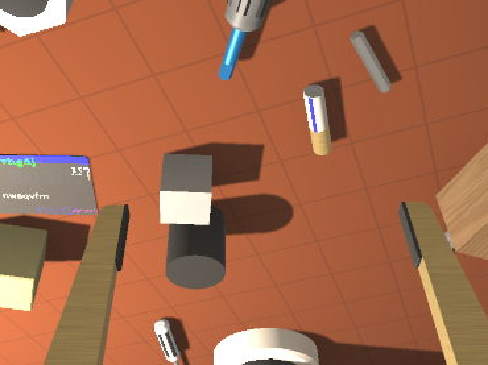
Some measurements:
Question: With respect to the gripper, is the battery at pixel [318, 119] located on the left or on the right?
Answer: right

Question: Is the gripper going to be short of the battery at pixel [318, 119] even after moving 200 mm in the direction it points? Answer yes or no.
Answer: no

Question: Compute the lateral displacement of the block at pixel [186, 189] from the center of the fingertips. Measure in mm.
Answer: 32 mm to the left

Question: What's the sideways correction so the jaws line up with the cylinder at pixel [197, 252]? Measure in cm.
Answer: 2.8 cm to the left

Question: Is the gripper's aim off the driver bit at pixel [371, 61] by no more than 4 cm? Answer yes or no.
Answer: no

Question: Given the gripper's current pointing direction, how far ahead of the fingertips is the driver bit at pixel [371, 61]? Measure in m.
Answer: 0.132 m

